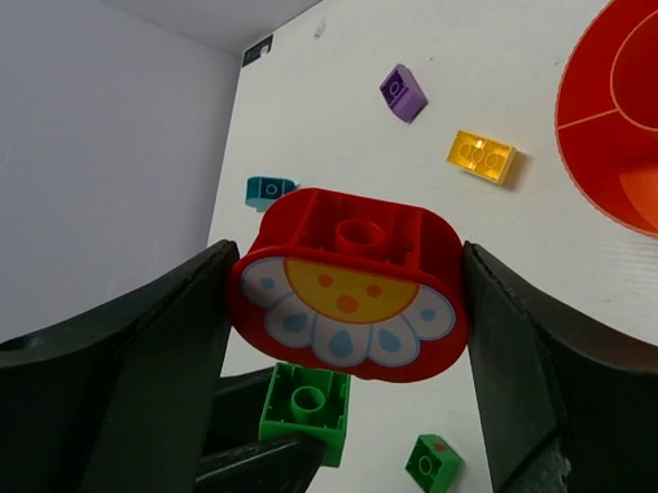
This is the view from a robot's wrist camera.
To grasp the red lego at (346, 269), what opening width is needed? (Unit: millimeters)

57 millimeters.

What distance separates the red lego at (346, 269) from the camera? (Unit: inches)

4.7 inches.

